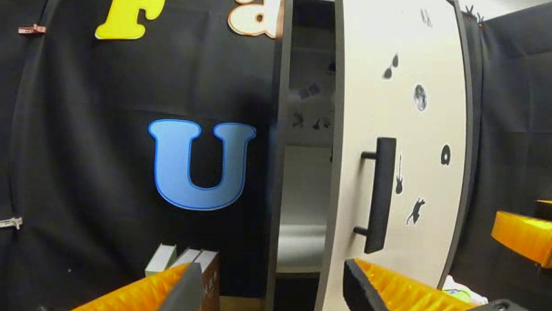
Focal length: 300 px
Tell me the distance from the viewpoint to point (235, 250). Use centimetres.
approx. 90.6 centimetres
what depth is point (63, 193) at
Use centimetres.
approx. 77.4 centimetres
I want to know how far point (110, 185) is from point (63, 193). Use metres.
approx. 0.189 metres
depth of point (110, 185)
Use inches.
approx. 32.2 inches
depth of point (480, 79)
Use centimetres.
approx. 110.3 centimetres
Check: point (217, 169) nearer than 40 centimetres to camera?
no
